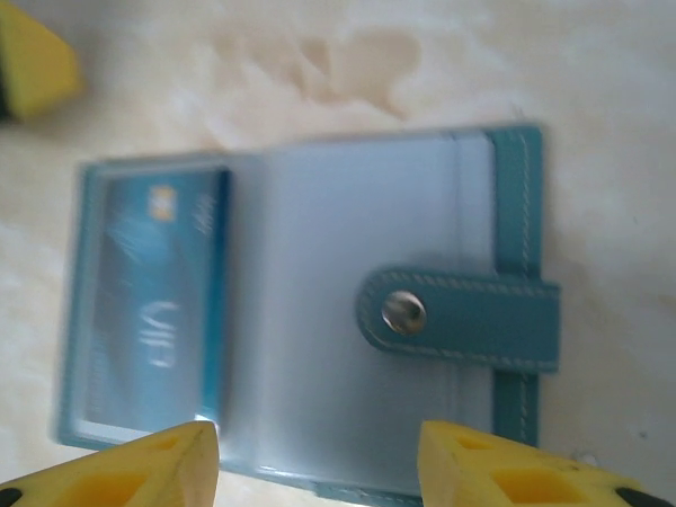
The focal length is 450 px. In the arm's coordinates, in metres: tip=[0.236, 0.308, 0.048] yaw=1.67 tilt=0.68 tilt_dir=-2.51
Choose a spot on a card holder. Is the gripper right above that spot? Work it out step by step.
Card holder: at (305, 327)
Spot straight below the gripper: (361, 416)
Gap right in the picture ≈ -0.017 m
Gap up in the picture ≈ 0.025 m
Picture right, in the arm's axes = (cos(yaw), sin(yaw)) = (cos(1.67), sin(1.67)) = (-0.099, 0.995)
Picture up, in the arm's axes = (-sin(yaw), cos(yaw)) = (-0.995, -0.099)
Move = gap right * picture right + gap up * picture up = -0.017 * (-0.099, 0.995) + 0.025 * (-0.995, -0.099) = (-0.023, -0.019) m
New position = tip + move = (0.236, 0.308) + (-0.023, -0.019) = (0.213, 0.289) m
Length of the move = sqrt((-0.023)^2 + (-0.019)^2) = 0.030 m
Lined up (within 0.02 m)? 0.030 >= 0.02, so no
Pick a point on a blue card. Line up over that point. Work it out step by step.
Blue card: at (158, 316)
Spot straight below the gripper: (361, 416)
Gap right in the picture ≈ -0.068 m
Gap up in the picture ≈ 0.029 m
Picture right, in the arm's axes = (cos(yaw), sin(yaw)) = (cos(1.67), sin(1.67)) = (-0.099, 0.995)
Picture up, in the arm's axes = (-sin(yaw), cos(yaw)) = (-0.995, -0.099)
Move = gap right * picture right + gap up * picture up = -0.068 * (-0.099, 0.995) + 0.029 * (-0.995, -0.099) = (-0.022, -0.071) m
New position = tip + move = (0.236, 0.308) + (-0.022, -0.071) = (0.214, 0.237) m
Length of the move = sqrt((-0.022)^2 + (-0.071)^2) = 0.074 m
Lined up already (within 0.02 m)? 0.074 >= 0.02, so no
